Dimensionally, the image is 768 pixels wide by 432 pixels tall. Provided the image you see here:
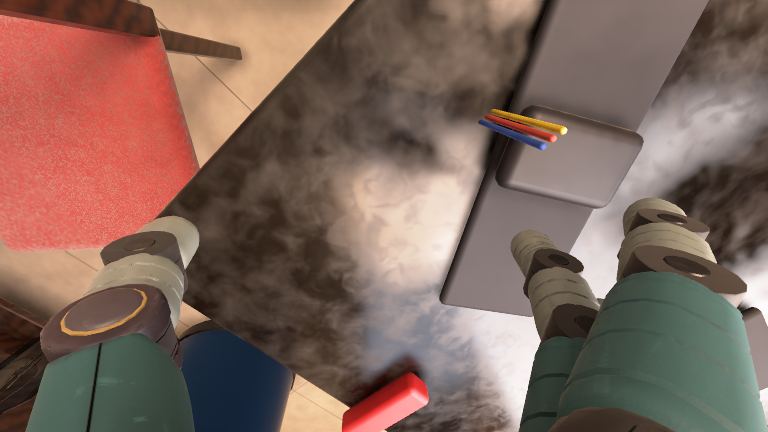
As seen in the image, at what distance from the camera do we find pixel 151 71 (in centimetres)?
55.5

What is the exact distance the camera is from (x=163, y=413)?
0.083 m

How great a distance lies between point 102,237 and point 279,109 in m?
0.668

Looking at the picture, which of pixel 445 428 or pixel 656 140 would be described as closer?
pixel 656 140

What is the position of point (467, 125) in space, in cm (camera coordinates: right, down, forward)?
(9.4, -10.2, 33.6)

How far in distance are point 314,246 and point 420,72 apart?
243 mm

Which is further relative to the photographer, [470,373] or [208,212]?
[470,373]

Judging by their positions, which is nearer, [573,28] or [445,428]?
[573,28]

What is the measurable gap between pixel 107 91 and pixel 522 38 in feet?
2.331

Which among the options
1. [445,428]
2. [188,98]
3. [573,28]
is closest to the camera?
[573,28]

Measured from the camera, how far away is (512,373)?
51.5cm

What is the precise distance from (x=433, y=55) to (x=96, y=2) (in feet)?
1.636

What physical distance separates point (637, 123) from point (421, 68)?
0.800 feet

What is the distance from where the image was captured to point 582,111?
0.318 m

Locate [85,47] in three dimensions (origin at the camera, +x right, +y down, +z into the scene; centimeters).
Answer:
(-53.0, -29.9, 53.1)

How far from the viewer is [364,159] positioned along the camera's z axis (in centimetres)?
34.7

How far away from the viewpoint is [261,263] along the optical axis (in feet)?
1.307

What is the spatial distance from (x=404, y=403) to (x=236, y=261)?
1.104 ft

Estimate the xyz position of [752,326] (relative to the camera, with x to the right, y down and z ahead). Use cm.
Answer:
(58.4, 17.5, 47.4)

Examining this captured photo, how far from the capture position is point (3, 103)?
0.562 metres

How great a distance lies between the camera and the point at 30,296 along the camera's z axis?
51.91 inches

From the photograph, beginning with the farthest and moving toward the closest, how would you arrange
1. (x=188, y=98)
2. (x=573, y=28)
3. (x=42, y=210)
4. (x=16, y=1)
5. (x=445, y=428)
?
(x=188, y=98) > (x=42, y=210) > (x=445, y=428) > (x=16, y=1) > (x=573, y=28)

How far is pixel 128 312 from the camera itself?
0.107 m
